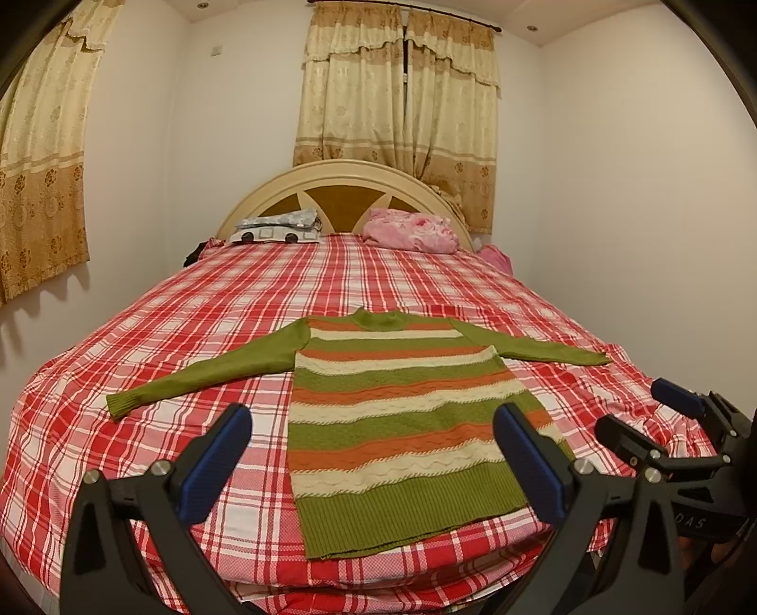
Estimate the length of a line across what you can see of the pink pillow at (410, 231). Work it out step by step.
Actual size: about 52.6 cm
Edges: (364, 225), (458, 238)
Apparent size = sqrt((458 - 364)^2 + (238 - 225)^2) = 95 px
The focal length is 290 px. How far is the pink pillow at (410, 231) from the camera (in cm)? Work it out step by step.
Distance = focal length * actual size / apparent size = 290 * 52.6 / 95 = 160.6 cm
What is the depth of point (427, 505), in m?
0.262
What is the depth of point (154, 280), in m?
1.571
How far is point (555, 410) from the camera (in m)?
0.404
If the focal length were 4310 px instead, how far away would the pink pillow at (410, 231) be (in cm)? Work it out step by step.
Distance = focal length * actual size / apparent size = 4310 * 52.6 / 95 = 2386.4 cm
